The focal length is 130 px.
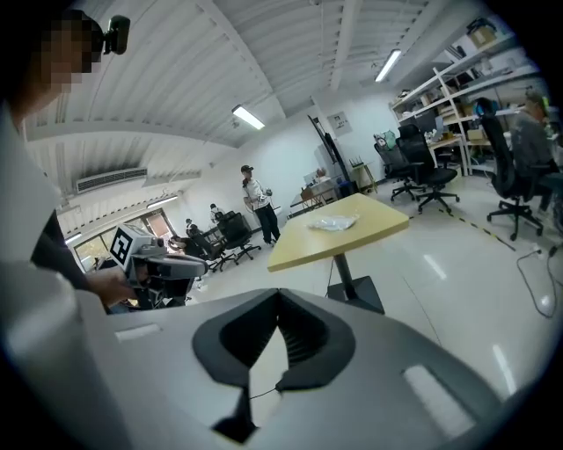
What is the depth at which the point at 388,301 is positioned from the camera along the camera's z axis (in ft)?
2.379

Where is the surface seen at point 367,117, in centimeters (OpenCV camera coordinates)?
(229.7, -279.8, 258.0)

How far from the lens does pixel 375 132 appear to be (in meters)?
2.659

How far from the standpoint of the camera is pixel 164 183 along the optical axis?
9.751 ft

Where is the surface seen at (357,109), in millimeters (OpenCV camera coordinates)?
(2041, -3007, 2572)

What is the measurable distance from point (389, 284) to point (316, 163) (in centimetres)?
334.8

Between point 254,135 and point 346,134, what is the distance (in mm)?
2601

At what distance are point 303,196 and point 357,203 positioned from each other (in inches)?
44.10

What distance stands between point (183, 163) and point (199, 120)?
1680 millimetres

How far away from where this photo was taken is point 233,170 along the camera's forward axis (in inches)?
158.93

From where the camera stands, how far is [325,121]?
290.1 cm

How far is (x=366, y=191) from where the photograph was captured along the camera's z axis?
10.034ft

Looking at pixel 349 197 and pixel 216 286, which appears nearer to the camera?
pixel 349 197

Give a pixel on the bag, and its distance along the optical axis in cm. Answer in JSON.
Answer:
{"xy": [334, 223], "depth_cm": 59.3}

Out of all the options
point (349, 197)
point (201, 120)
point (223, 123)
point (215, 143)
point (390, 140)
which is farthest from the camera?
point (215, 143)

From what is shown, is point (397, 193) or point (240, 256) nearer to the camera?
point (397, 193)

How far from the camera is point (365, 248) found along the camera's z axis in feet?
4.543

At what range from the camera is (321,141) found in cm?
319.2
